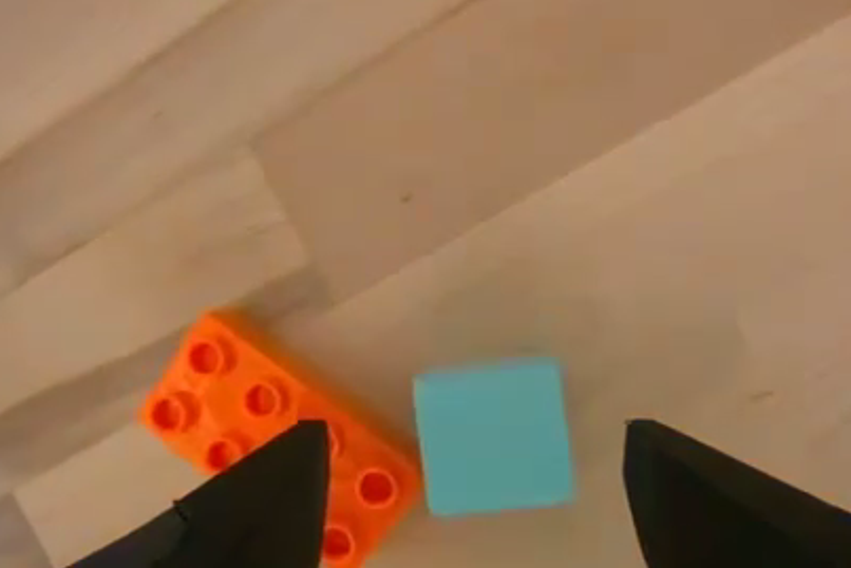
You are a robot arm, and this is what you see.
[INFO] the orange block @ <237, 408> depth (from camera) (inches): 6.2
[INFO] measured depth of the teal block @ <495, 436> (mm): 143
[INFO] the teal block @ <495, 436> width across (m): 0.030
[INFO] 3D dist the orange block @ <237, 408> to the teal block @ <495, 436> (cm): 6.0
